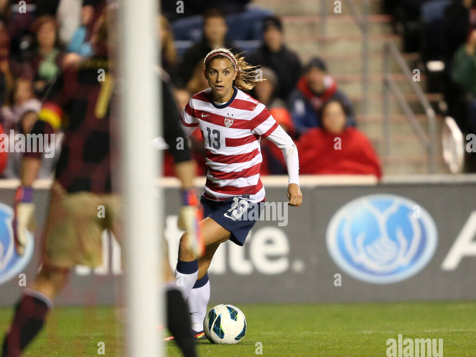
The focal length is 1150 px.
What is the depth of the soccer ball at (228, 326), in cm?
783.2
